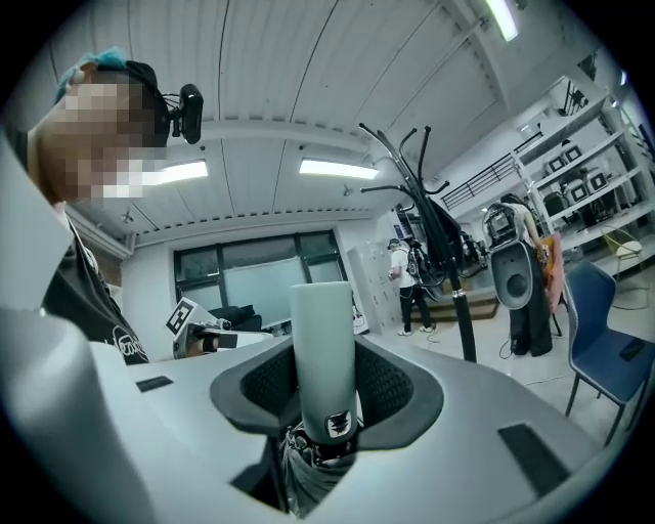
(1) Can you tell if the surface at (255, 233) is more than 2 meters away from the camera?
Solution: Yes
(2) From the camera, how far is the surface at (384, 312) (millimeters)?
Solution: 3024 millimeters
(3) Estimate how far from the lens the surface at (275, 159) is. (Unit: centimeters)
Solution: 178.4 centimeters
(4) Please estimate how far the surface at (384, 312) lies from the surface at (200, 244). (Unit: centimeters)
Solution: 403.8 centimeters
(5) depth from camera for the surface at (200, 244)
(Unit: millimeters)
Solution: 2596 millimeters
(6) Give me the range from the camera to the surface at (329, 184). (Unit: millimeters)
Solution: 2681 millimeters
